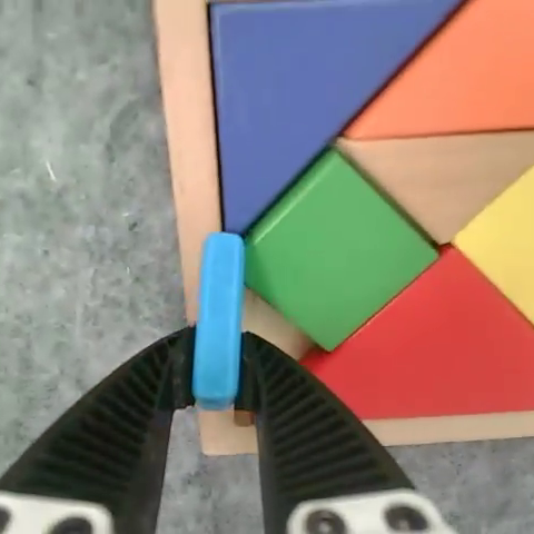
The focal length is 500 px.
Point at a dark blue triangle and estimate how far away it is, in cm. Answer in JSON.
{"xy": [309, 77], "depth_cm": 10.5}
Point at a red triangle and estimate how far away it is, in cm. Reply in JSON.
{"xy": [437, 362], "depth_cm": 13.2}
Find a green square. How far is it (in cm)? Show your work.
Position in the image: (336, 249)
Opposite edges: (278, 310), (386, 200)
Size in pixels = √((386 - 278)² + (310 - 200)²) = 154 px
Actual size ≈ 3.7 cm
Distance from the camera = focal length × actual size / size in pixels = 500 × 3.7 / 154 = 12.0 cm
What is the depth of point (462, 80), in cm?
10.6
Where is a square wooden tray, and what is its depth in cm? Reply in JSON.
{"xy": [179, 145], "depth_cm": 10.9}
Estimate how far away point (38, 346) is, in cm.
13.6
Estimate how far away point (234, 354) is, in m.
0.112
